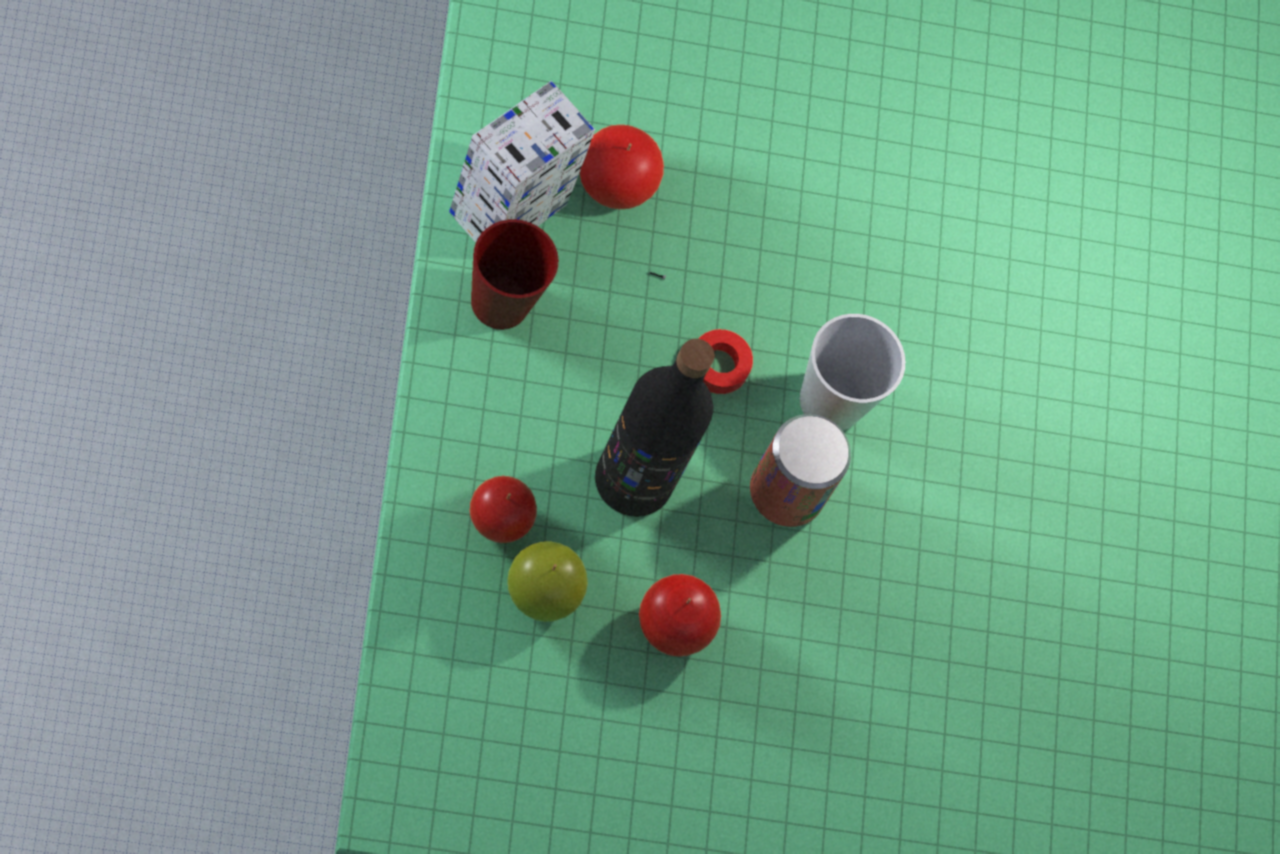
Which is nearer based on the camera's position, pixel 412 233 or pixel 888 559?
pixel 888 559

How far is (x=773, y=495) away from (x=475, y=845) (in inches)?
16.96

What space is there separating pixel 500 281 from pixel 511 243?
0.203ft

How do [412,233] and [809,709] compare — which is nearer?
[809,709]

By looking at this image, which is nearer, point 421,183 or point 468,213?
point 468,213

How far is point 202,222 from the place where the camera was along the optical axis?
13.984ft

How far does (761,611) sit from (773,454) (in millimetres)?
157

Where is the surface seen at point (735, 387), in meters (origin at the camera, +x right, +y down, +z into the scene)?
(0.091, -0.038, 3.268)

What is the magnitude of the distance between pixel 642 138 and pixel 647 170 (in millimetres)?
33

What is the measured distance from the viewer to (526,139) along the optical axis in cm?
315.1

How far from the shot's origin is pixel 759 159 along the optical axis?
3.377m

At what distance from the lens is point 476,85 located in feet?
10.992

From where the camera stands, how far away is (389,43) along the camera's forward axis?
440.5cm

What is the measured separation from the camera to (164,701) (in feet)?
13.198

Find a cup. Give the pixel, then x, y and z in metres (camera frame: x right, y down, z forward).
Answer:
[511, 272], at (-0.123, -0.148, 3.264)

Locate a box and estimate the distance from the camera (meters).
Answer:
[522,163], 3.141 meters

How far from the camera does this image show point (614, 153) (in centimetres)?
326.6

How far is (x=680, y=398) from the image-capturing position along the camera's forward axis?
3001mm

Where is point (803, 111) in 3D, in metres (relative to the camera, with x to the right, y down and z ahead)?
(0.163, -0.315, 3.407)
